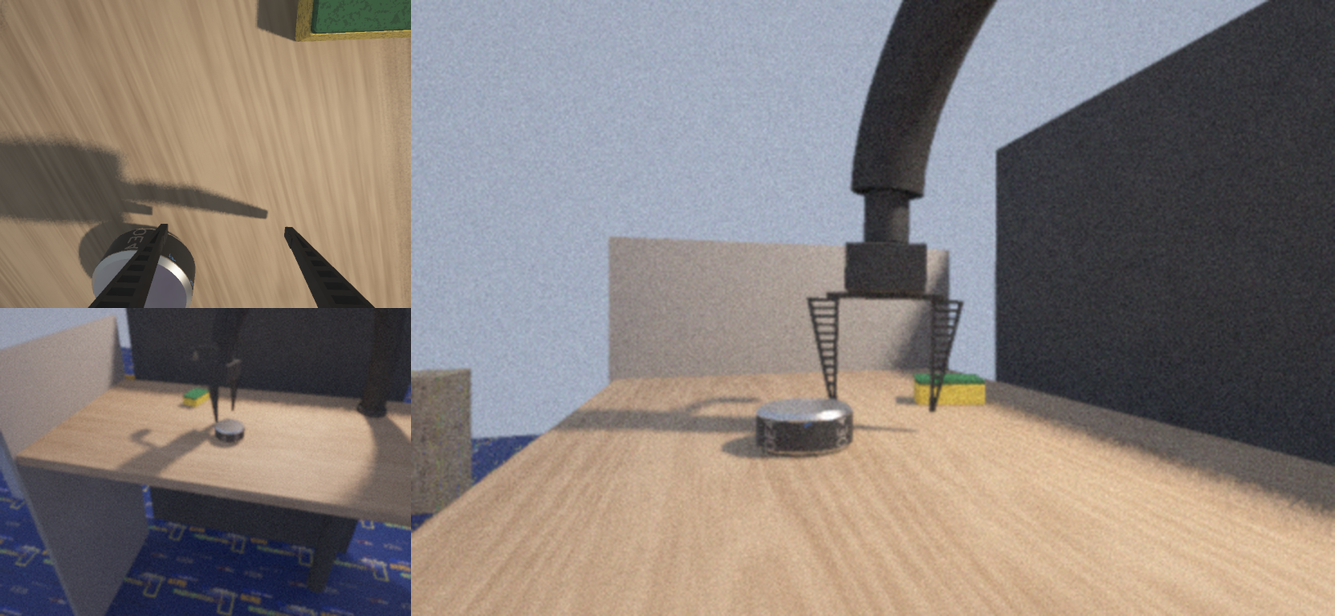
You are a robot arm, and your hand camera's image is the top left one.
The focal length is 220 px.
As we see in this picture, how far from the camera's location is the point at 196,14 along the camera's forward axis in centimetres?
14.5

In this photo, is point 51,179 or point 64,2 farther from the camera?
point 51,179

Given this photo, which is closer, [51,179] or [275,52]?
[275,52]

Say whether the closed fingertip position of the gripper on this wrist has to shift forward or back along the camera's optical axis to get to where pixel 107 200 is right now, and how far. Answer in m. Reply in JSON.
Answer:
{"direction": "forward", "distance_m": 0.021}

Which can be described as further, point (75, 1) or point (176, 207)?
point (176, 207)

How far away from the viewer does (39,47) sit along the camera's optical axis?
0.517 feet

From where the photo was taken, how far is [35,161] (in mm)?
186

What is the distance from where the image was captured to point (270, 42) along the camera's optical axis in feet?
0.487

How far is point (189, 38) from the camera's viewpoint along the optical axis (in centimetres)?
15.0

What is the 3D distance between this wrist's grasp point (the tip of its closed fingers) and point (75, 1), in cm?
19.3

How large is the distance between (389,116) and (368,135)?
0.72 inches

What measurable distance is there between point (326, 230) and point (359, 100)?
0.110 metres

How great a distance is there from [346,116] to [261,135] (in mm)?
62

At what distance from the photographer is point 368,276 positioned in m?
0.204

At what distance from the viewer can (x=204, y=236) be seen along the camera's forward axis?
20.1 centimetres

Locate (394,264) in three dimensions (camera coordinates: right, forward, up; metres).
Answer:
(0.170, 0.198, -0.099)

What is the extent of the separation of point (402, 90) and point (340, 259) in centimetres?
14.8

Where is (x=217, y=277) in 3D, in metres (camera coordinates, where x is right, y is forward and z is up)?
(0.011, 0.215, -0.120)

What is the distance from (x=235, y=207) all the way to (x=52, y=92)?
171 millimetres

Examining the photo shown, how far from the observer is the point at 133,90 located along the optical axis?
0.536 ft

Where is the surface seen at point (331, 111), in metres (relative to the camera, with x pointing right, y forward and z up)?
(0.091, 0.160, 0.031)

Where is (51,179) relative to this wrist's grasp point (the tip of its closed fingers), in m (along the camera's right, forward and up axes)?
(-0.149, 0.018, 0.038)

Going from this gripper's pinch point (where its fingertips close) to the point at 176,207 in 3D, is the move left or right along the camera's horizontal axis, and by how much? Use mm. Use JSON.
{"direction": "left", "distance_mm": 41}

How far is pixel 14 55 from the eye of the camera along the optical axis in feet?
0.526

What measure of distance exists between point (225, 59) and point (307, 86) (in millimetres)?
61
